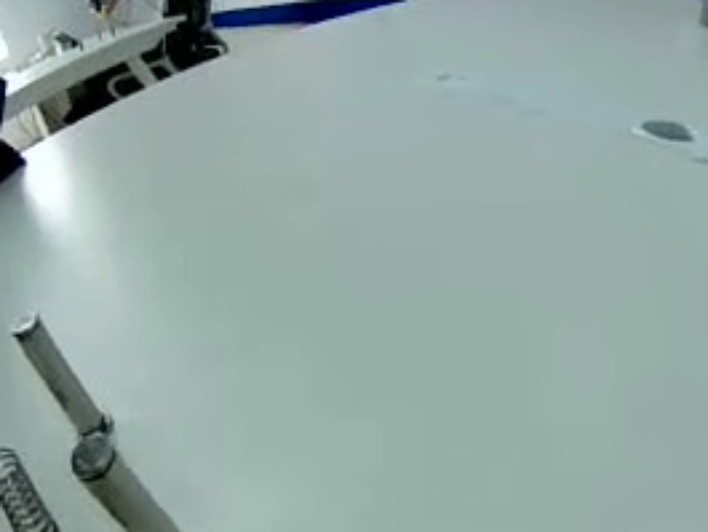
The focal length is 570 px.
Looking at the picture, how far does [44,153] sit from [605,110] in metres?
0.62

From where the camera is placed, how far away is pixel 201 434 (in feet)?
0.63

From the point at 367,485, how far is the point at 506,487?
0.139ft

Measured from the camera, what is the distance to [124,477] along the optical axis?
11.8cm

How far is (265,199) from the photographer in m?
0.34

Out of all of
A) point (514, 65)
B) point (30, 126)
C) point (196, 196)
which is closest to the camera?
point (196, 196)

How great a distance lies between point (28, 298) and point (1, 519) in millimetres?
174

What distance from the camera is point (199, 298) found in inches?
10.43

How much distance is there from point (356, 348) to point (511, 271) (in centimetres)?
7.7

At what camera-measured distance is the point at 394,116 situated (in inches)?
16.98

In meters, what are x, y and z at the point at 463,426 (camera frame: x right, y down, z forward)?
(0.035, 0.051, 0.173)

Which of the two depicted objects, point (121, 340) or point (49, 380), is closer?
point (49, 380)

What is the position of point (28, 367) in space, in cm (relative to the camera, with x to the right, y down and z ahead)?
(-16.8, 4.3, 25.2)

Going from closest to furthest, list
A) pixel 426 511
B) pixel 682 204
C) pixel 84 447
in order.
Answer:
pixel 84 447, pixel 426 511, pixel 682 204

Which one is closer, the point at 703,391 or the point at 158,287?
the point at 703,391

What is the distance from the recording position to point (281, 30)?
11.860ft

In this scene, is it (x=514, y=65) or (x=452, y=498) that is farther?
(x=514, y=65)

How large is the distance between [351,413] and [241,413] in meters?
0.04

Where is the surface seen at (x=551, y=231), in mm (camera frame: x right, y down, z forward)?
(94, -20, 261)

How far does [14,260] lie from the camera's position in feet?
1.22

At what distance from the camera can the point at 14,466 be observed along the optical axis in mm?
185

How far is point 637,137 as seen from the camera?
34.8 centimetres

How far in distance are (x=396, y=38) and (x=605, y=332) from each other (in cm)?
59.7
